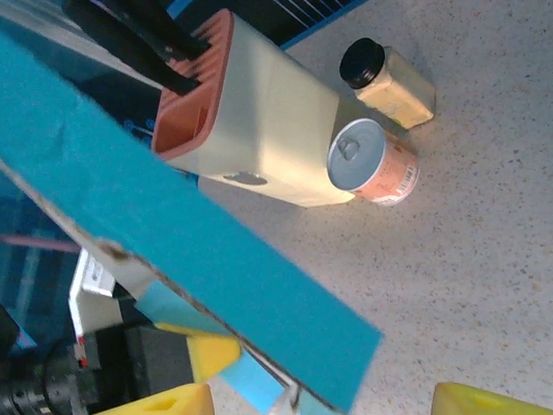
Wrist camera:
If someone said the camera shows the can at pixel (370, 166) on the gripper's right, would you disagree or agree? -> agree
Which way should the small bottle at pixel (382, 78) be pushed to move it toward the middle of the photo, right or left? -> left
If a banner gradually covered the image from the top down, which of the small bottle at pixel (382, 78) or the can at pixel (370, 166) would be hidden first? -> the small bottle
Poking the can at pixel (370, 166) so it moves away from the image's vertical centre line: right or left side? -> left
